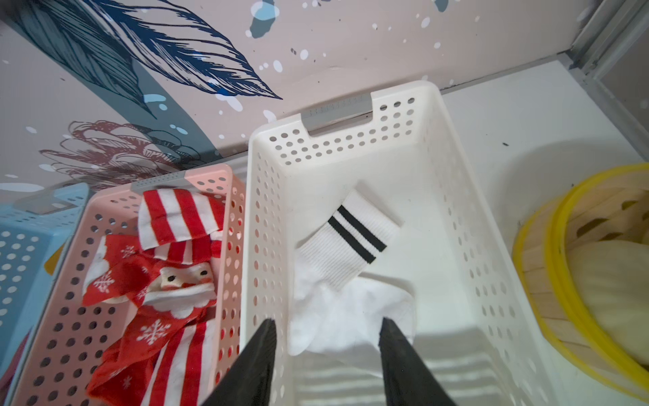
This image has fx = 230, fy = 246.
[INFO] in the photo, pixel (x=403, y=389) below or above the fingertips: Below
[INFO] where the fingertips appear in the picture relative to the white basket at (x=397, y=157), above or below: Below
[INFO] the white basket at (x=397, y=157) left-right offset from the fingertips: Right: 4 inches
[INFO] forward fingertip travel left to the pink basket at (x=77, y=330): 4 inches
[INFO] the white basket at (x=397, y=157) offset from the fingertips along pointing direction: 9 inches
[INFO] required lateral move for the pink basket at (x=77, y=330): Left
